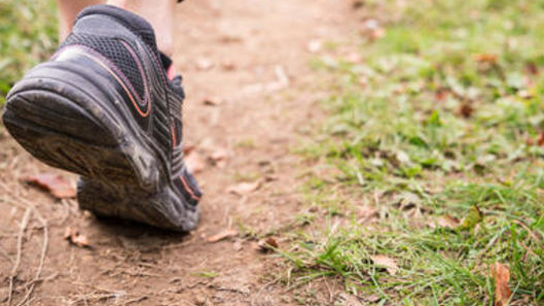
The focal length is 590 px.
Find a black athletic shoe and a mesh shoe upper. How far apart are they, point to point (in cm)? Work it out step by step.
Black athletic shoe: pixel (110, 120), depth ≈ 46.5 cm
Mesh shoe upper: pixel (135, 79), depth ≈ 50.7 cm
Difference across the image ≈ 3.3 cm
Depth difference = 50.7 − 46.5 = 4.2 cm
Distance = √(difference across the image² + depth difference²) = √(3.3² + 4.2²) = 5.3 cm
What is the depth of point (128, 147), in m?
0.479
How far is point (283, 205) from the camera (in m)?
0.663
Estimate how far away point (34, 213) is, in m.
0.649
